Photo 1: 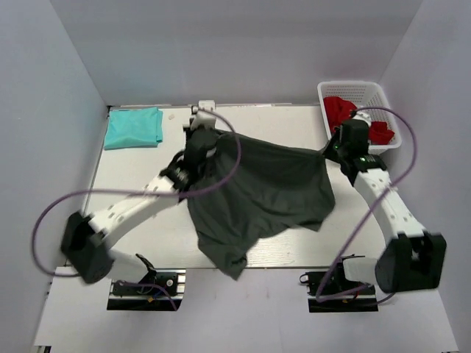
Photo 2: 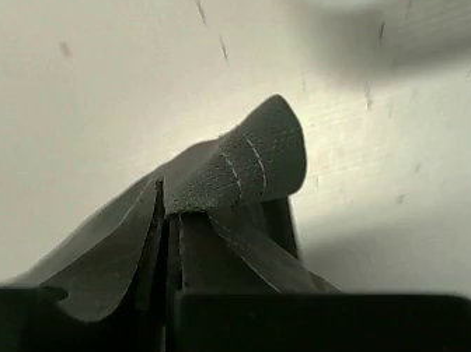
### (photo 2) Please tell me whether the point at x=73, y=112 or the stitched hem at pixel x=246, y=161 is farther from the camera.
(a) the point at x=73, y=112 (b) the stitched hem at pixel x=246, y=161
(a)

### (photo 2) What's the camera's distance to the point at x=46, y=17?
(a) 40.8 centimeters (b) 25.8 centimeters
(a)

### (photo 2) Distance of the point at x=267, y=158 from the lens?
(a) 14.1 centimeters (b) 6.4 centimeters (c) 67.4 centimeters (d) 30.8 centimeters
(a)

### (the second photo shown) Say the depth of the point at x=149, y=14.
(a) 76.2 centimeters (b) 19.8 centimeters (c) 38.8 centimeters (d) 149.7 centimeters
(c)

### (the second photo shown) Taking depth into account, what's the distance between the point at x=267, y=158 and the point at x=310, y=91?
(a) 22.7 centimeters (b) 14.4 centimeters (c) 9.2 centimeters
(a)

